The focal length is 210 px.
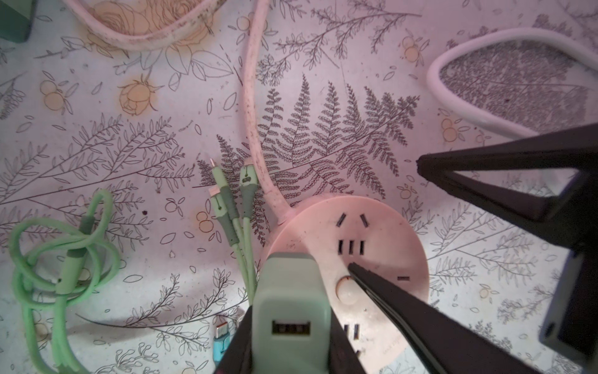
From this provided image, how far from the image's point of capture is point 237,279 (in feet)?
0.46

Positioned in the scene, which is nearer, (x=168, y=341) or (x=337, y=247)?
(x=337, y=247)

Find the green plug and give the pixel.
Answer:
(287,291)

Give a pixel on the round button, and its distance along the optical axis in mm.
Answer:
[346, 291], 108 mm

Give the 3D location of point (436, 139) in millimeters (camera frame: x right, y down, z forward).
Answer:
(105, -37, 151)

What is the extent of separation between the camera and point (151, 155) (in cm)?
12.8

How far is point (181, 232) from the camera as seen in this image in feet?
0.44

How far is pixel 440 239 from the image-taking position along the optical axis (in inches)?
6.14

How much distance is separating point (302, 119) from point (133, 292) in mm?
148

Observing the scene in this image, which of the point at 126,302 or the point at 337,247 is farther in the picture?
the point at 126,302

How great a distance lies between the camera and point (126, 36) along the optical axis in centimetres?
12.0

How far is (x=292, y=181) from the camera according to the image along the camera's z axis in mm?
139

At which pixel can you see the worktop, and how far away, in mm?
(97, 155), 124 mm

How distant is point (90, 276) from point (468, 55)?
0.942ft

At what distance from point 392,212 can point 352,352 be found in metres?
0.07

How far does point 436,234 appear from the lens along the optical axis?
0.509 ft

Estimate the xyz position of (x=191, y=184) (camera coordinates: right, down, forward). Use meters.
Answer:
(-0.063, -0.006, 0.132)

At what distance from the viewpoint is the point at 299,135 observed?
0.453ft

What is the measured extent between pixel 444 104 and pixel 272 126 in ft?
0.40

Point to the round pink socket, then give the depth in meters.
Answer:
(381, 227), 0.110 meters
